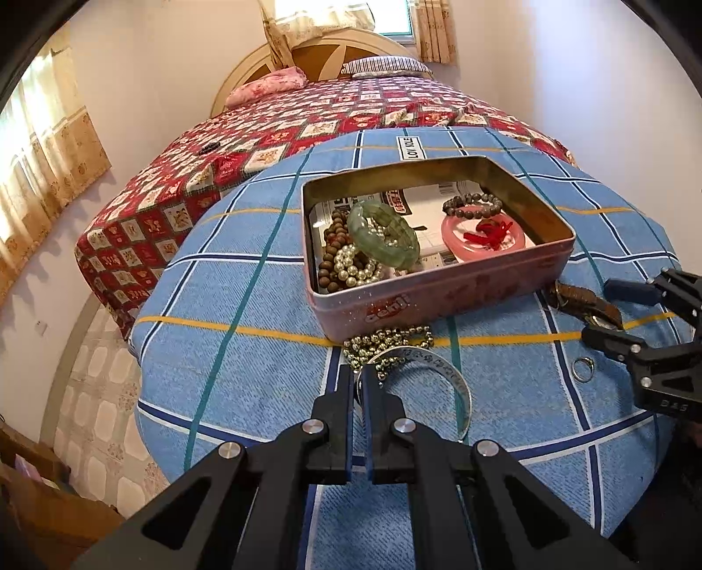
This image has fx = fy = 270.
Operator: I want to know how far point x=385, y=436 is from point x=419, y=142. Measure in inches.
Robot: 16.3
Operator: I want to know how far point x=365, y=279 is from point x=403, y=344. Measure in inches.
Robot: 2.0
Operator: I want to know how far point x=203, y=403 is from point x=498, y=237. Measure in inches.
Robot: 10.2
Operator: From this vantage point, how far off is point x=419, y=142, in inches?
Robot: 14.0
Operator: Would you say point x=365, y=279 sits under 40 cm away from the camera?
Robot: yes
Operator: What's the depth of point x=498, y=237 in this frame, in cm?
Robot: 20.6
